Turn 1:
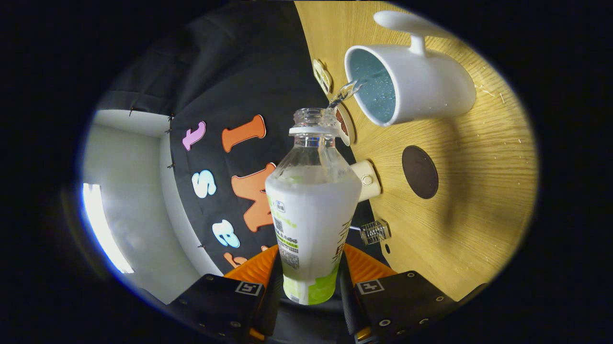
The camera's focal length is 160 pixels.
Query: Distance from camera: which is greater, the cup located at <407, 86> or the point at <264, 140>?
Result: point at <264, 140>
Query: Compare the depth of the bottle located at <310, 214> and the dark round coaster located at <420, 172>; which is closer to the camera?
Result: bottle
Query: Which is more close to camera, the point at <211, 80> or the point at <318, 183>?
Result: point at <318, 183>
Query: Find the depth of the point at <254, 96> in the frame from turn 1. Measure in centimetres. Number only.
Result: 82.1
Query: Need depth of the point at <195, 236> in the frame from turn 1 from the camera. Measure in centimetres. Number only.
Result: 115.2
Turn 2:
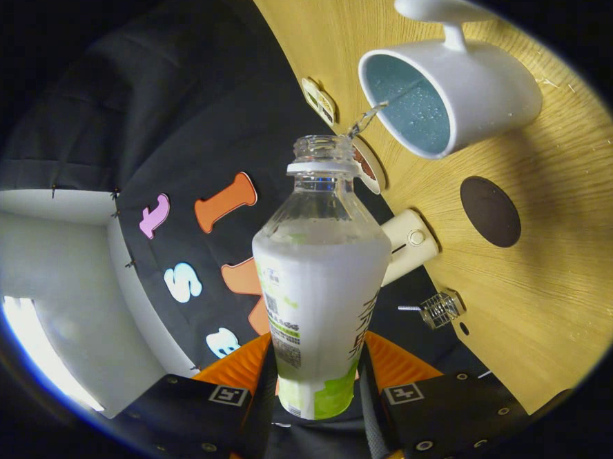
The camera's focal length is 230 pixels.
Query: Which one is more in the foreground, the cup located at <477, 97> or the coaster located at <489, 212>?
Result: cup
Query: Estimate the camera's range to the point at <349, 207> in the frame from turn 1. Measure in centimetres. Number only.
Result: 8.5
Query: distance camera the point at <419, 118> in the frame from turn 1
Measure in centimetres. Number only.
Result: 6.9
